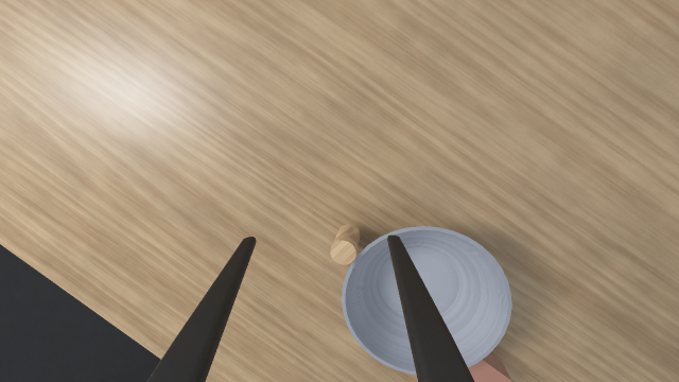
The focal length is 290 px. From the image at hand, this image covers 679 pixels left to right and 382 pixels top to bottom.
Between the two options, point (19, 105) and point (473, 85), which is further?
point (19, 105)

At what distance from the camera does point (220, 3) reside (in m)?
0.248

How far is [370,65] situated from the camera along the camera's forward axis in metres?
0.240

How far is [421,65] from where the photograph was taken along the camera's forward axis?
9.24 inches

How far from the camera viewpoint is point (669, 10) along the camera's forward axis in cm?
20.5

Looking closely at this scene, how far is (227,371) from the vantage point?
0.325m

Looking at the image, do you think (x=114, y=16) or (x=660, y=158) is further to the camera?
(x=114, y=16)

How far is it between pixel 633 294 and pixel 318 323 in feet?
0.903

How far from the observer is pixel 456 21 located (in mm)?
225

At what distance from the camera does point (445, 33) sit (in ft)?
0.748

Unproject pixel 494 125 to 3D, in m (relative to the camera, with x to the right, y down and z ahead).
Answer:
(0.125, -0.052, 0.236)

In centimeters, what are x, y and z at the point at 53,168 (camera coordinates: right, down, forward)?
(-29.7, -2.4, 30.5)

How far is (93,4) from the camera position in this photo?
0.264 metres

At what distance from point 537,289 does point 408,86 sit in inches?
8.16

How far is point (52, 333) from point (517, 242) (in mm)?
2315

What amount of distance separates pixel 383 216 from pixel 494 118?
121mm

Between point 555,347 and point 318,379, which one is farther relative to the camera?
point 318,379
